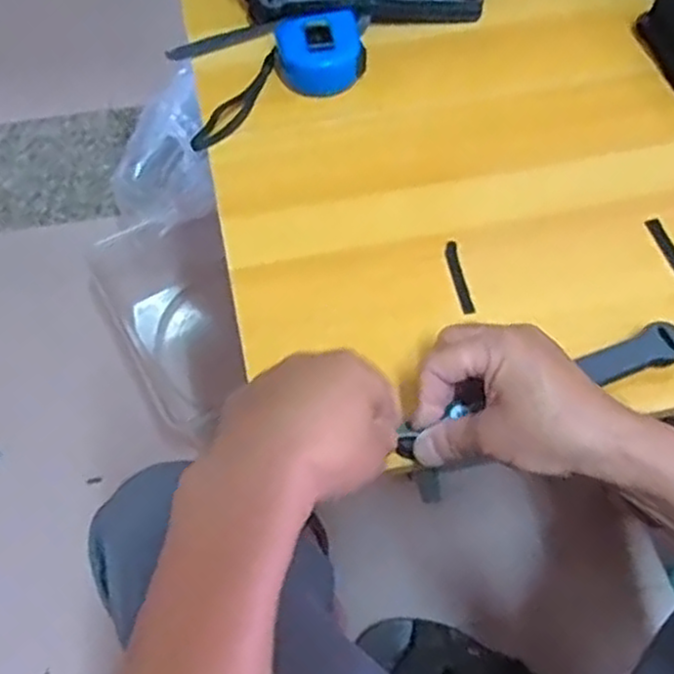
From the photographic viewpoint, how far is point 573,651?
0.905m

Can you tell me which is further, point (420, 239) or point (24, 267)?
point (24, 267)

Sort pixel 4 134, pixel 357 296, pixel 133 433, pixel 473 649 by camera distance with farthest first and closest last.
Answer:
pixel 4 134 > pixel 133 433 > pixel 473 649 > pixel 357 296

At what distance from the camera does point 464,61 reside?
0.641m

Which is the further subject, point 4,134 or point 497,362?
point 4,134

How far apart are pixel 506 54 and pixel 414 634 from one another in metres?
0.619

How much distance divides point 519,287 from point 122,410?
639 millimetres

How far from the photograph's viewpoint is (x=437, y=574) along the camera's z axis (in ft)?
3.011

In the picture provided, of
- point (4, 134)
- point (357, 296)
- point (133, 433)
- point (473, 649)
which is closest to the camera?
point (357, 296)

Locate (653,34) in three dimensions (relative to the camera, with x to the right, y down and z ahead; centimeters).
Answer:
(26.3, -25.1, 62.1)

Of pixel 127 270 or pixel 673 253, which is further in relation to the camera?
pixel 127 270

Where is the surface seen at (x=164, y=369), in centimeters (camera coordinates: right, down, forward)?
(-23.9, 4.5, 103.6)

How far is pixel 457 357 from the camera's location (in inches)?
16.77

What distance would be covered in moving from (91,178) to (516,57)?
80.6 cm

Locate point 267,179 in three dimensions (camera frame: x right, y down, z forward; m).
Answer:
(-0.054, -0.122, 0.580)

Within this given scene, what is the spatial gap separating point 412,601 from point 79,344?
56.4 cm

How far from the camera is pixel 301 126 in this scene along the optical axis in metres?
0.609

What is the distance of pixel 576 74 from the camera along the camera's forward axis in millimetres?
637

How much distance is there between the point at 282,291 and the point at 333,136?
16.5 cm

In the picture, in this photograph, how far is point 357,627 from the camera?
2.883 ft

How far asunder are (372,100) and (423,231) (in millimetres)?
148

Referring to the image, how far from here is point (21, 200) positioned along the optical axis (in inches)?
47.21

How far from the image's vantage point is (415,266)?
534mm
